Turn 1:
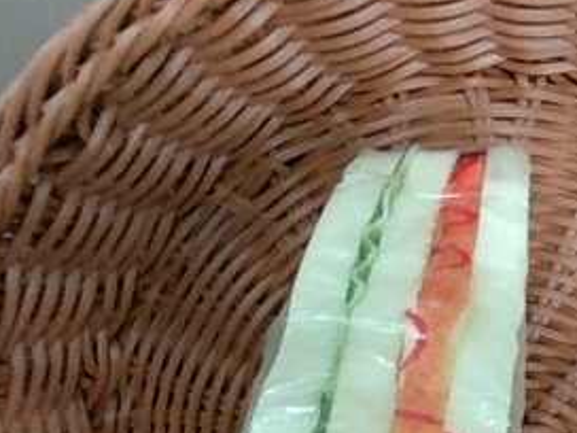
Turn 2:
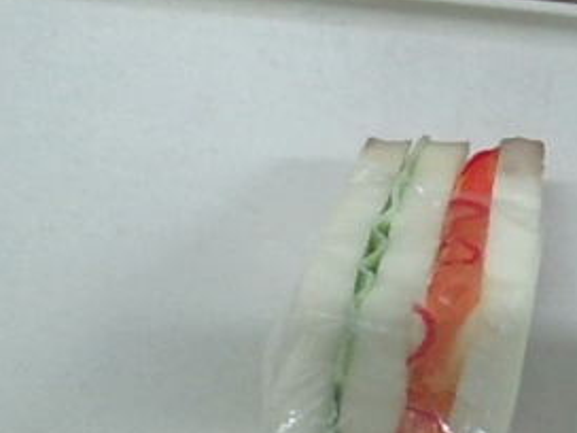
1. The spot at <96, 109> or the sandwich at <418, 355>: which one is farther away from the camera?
spot at <96, 109>
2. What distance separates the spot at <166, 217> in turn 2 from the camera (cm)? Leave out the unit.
24.8
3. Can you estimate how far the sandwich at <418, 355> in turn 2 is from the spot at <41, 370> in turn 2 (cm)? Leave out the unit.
14.4
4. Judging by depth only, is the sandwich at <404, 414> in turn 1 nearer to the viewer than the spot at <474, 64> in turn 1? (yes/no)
yes
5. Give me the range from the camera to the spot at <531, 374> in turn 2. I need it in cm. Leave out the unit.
23.6
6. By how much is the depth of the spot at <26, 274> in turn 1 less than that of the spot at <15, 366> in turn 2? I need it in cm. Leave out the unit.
3.8
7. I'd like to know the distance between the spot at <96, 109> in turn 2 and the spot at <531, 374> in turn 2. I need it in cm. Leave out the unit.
14.7
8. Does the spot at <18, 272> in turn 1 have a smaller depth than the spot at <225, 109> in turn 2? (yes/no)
yes
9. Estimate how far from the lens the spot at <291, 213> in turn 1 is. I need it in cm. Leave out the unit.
23.0
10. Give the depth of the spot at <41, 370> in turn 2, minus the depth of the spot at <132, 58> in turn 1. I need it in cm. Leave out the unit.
6.1
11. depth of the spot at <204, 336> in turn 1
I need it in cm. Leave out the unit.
23.7
